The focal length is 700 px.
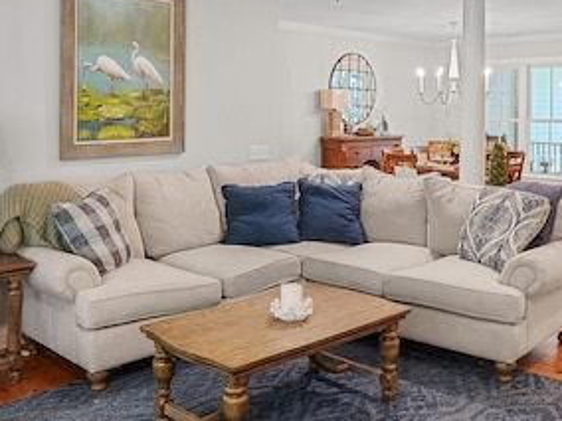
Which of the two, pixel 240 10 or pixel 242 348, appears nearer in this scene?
pixel 242 348

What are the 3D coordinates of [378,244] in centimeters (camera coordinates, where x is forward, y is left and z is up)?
(470, -67, -22)

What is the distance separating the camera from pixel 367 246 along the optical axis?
464 cm

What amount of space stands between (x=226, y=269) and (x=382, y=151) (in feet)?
18.3

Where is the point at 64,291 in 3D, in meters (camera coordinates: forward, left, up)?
(3.56, 1.07, -0.40)

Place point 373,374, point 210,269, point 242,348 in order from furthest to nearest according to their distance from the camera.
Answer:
point 210,269, point 373,374, point 242,348

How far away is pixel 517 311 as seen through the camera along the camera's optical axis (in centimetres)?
352

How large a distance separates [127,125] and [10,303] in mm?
1528

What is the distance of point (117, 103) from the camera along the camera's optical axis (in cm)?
466

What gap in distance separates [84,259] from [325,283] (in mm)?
1465

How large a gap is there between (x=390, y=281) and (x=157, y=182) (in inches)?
64.7

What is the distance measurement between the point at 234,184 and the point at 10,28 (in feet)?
5.68

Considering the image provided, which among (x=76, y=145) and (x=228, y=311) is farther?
(x=76, y=145)

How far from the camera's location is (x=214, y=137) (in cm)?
529

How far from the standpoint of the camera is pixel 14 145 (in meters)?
4.24

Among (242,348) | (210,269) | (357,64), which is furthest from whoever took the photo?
(357,64)

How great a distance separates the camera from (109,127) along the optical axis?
4656 millimetres

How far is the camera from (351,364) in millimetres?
3576

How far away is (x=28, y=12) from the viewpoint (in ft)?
13.7

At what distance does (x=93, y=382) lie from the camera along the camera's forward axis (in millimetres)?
3571

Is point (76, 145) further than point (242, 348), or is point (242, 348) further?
point (76, 145)

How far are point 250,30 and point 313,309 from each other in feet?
9.29

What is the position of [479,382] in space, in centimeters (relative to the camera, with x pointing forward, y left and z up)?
(364, -103, -88)
